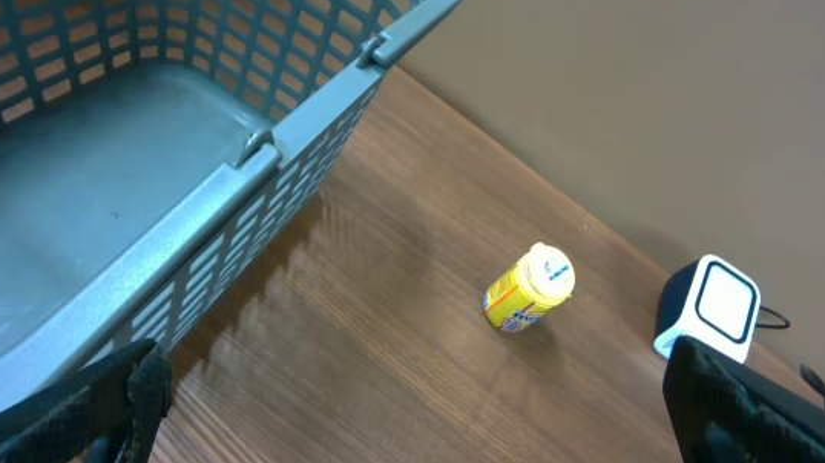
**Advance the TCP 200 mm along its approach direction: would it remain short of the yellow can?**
yes

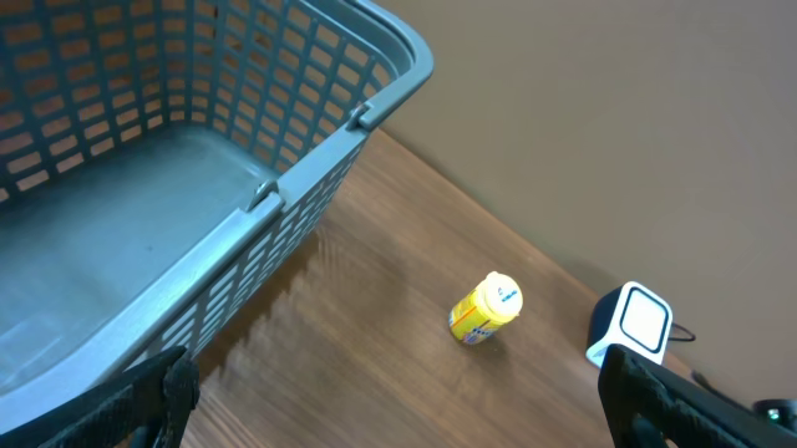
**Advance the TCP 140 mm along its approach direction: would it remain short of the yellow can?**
yes

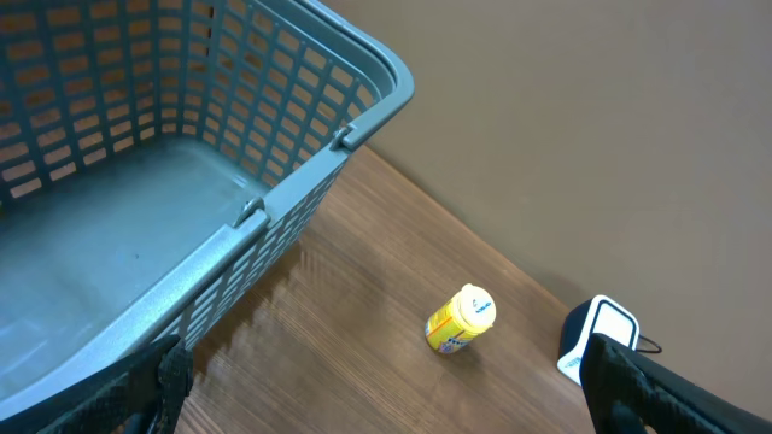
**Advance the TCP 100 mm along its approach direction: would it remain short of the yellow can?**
yes

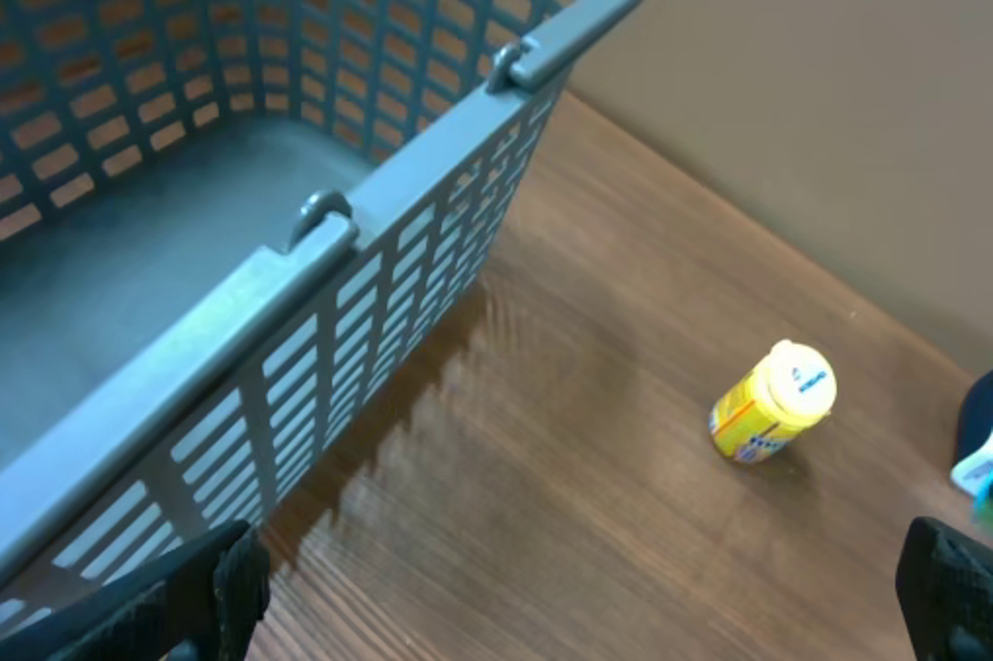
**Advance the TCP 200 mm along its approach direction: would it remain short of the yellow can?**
yes

